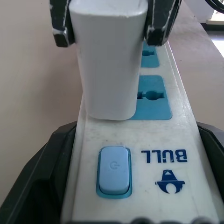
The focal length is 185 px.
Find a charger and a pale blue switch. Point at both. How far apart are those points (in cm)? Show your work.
Charger: at (108, 61), depth: about 6.7 cm
Pale blue switch: at (114, 170), depth: about 7.3 cm
Difference across the image: about 4.2 cm
Depth difference = 7.3 - 6.7 = 0.6 cm
Total distance = sqrt(difference across the image^2 + depth difference^2) = sqrt(4.2^2 + 0.6^2) = 4.2 cm
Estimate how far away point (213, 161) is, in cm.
7.6
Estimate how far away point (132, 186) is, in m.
0.072
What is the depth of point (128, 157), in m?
0.077
